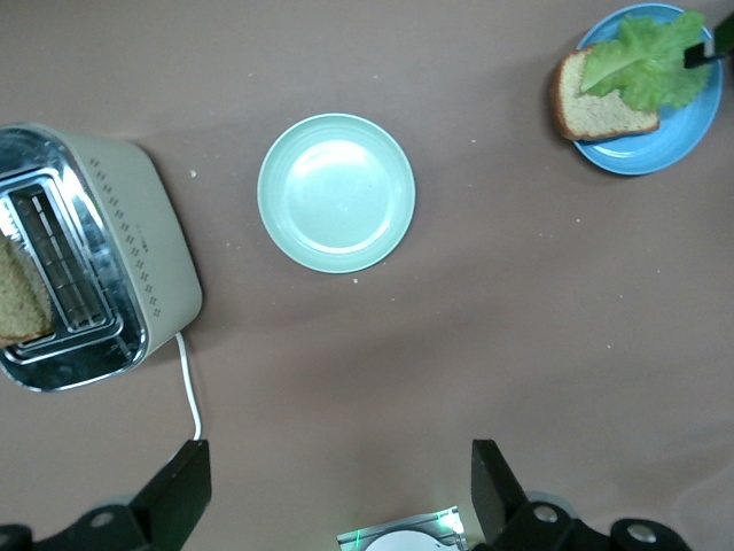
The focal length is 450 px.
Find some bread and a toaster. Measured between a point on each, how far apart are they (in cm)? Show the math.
Bread: at (582, 115), depth ≈ 53.3 cm
Toaster: at (85, 206), depth ≈ 40.5 cm
Gap in the image plane ≈ 53.4 cm
Depth gap = 53.3 − 40.5 = 12.8 cm
Total distance = √(gap in the image plane² + depth gap²) = √(53.4² + 12.8²) = 54.9 cm
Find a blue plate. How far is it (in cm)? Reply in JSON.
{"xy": [643, 154], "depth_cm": 57.5}
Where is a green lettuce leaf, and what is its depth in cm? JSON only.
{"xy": [640, 63], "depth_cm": 51.6}
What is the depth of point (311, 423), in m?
0.66
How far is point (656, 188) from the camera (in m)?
0.60
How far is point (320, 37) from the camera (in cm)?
54.4
